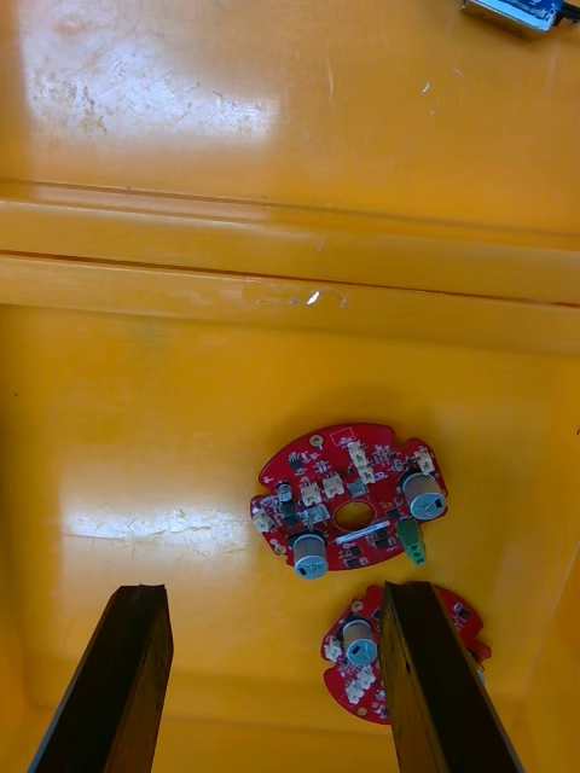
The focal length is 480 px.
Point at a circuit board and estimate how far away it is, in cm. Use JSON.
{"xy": [313, 481], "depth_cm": 22.2}
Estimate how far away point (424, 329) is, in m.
0.144
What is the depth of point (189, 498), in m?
0.240
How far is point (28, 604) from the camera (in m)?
0.267
